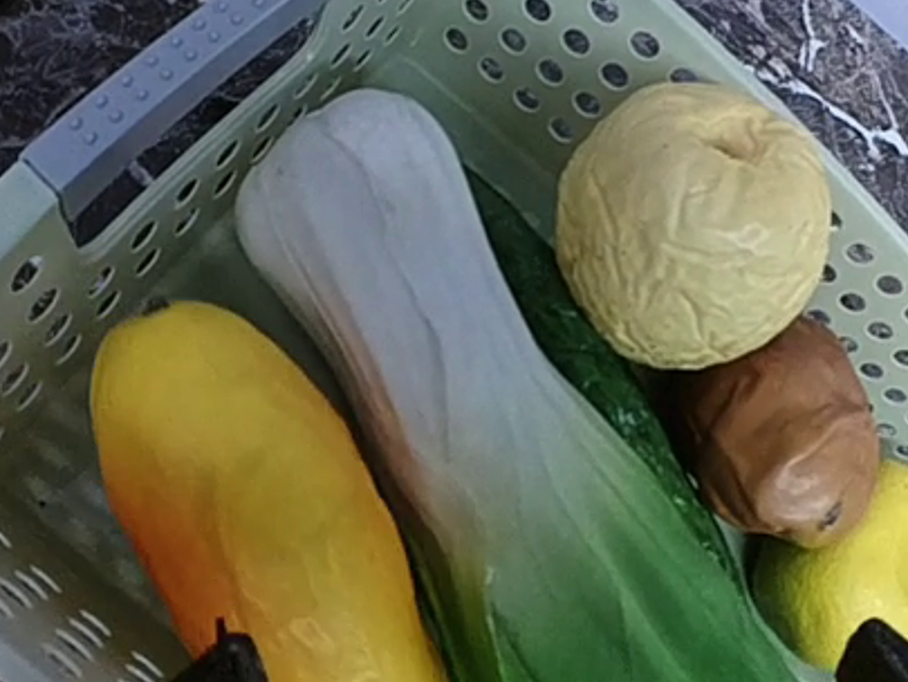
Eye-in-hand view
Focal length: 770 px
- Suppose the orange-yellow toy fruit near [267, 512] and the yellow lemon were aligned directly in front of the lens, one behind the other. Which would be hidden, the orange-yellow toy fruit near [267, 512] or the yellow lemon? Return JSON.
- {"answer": "the yellow lemon"}
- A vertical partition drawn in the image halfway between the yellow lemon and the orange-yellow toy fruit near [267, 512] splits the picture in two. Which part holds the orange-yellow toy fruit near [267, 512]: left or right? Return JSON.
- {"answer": "left"}
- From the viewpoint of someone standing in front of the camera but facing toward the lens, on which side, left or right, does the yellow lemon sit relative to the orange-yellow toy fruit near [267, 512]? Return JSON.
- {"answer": "left"}
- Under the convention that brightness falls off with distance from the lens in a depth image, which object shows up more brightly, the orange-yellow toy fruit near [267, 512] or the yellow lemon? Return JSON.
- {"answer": "the orange-yellow toy fruit"}
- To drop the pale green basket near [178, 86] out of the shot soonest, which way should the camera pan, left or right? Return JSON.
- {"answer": "right"}
